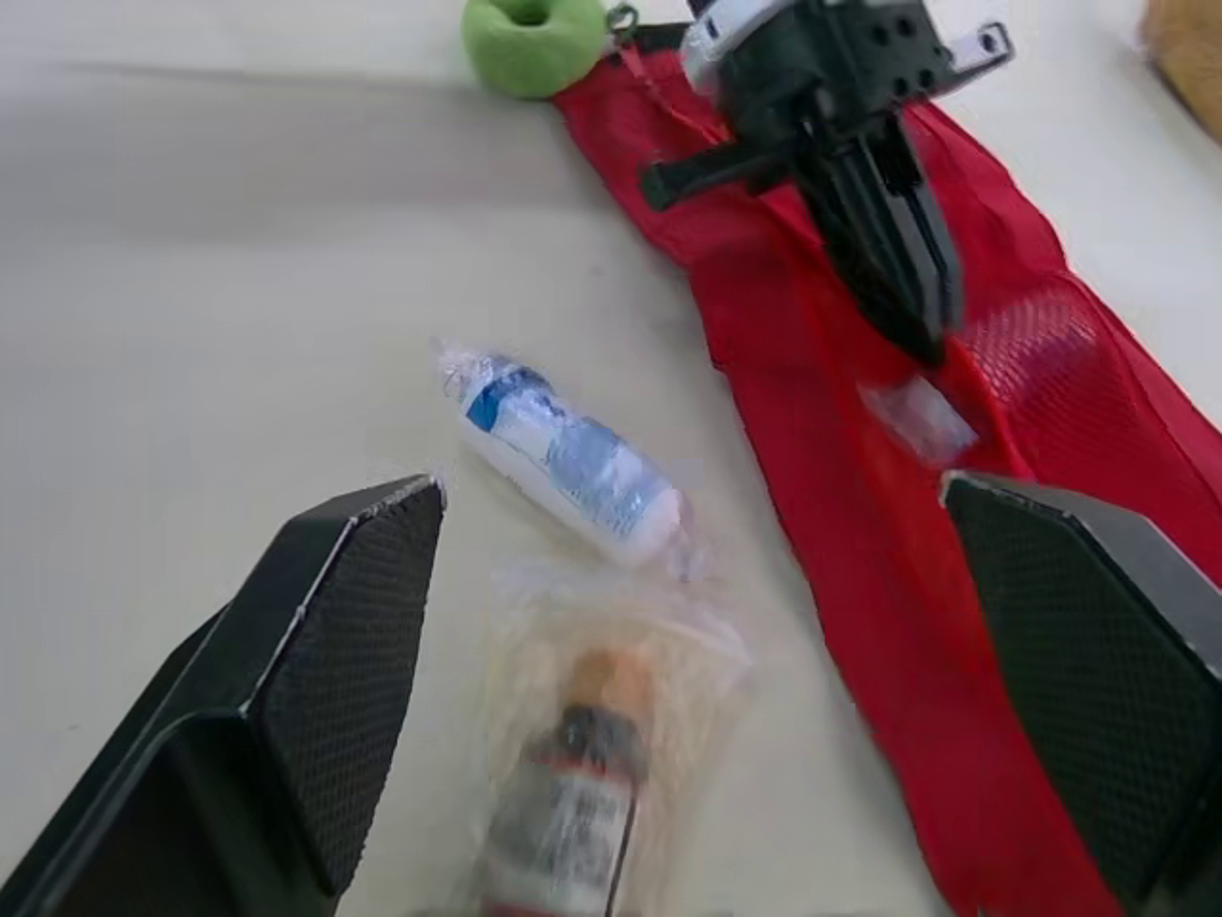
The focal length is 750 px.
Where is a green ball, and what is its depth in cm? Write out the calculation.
Position in the image: (533, 41)
Endpoints: (464, 50), (604, 50)
Span in the image = 604 − 464 = 140 px
True span ≈ 5.5 cm
Distance from the camera = focal length × true span ÷ span in the image = 750 × 5.5 ÷ 140 = 29.5 cm
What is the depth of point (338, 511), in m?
0.080
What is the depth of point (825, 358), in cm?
24.0
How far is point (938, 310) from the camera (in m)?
0.231
